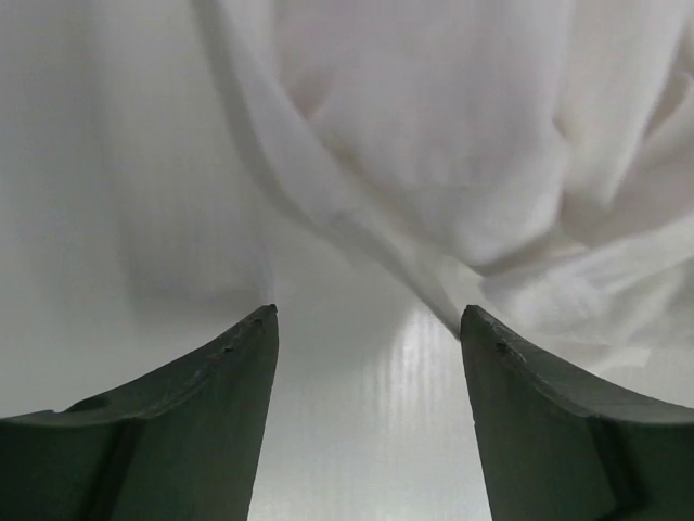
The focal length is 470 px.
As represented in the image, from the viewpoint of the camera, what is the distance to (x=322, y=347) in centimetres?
16.2

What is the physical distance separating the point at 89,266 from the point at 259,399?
0.214ft

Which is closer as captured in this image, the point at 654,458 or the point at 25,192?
the point at 654,458

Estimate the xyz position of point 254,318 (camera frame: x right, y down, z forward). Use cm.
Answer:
(-2.6, 1.6, 13.4)

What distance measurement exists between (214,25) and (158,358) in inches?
4.05

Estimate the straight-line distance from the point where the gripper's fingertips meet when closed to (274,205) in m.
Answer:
0.05

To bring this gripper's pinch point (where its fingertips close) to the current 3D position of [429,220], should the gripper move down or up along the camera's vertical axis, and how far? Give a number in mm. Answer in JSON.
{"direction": "up", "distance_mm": 30}

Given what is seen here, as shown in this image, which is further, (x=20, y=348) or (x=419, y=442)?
(x=419, y=442)

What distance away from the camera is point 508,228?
0.12 m

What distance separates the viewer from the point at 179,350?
5.93 inches

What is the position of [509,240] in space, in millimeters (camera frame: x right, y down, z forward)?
(44, -5, 125)

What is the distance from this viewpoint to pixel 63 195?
0.450 feet

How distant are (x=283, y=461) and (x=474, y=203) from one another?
0.11 metres

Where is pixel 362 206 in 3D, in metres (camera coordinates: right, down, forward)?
(0.005, -0.016, 0.136)

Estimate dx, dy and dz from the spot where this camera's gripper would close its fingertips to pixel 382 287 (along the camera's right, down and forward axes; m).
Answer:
(0.006, -0.010, 0.015)

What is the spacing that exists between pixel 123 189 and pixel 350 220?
68mm

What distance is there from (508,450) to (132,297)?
0.11 m

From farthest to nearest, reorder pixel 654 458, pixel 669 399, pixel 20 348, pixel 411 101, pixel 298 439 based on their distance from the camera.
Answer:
pixel 669 399
pixel 298 439
pixel 20 348
pixel 411 101
pixel 654 458

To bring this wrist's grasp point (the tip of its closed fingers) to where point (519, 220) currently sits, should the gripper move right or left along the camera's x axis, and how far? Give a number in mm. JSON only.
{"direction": "right", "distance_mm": 39}

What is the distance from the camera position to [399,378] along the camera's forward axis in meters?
0.17

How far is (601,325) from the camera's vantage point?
0.440 feet

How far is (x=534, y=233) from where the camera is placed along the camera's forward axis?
0.12 meters

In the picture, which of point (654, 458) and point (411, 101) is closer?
point (654, 458)

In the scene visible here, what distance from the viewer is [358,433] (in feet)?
0.56

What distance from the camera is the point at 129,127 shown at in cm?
13.9

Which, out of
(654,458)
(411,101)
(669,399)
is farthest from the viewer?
(669,399)

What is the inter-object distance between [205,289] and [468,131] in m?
0.09
